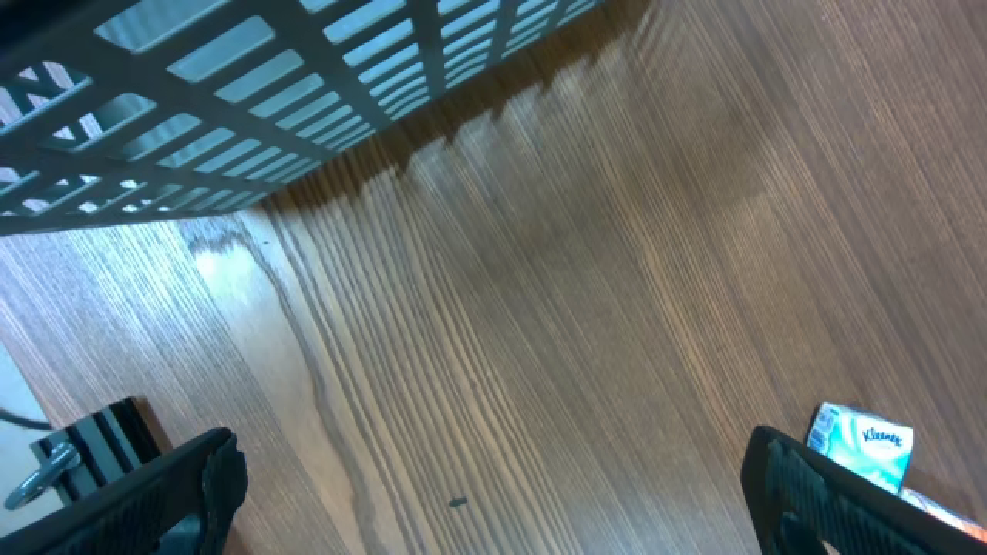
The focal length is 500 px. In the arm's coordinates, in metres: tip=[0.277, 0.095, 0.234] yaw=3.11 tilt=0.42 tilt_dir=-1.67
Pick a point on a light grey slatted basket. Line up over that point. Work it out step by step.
Light grey slatted basket: pixel (182, 100)
Where the gripper would land: (483, 316)
Gap right in the image: about -0.085 m
Gap up in the image: about 0.081 m
Image right, in the arm's axes = (cos(yaw), sin(yaw)) = (cos(3.11), sin(3.11)) = (-1.000, 0.032)
Image up, in the arm's axes = (-sin(yaw), cos(yaw)) = (-0.032, -1.000)
Move = gap right * image right + gap up * image up = -0.085 * (-1.000, 0.032) + 0.081 * (-0.032, -1.000) = (0.082, -0.084) m
Goal = tip + move = (0.277, 0.095) + (0.082, -0.084) = (0.359, 0.011) m
Length of the move = sqrt(0.082^2 + (-0.084)^2) = 0.117 m
Lined up to begin with (within 0.02 m)? 0.117 >= 0.02, so no
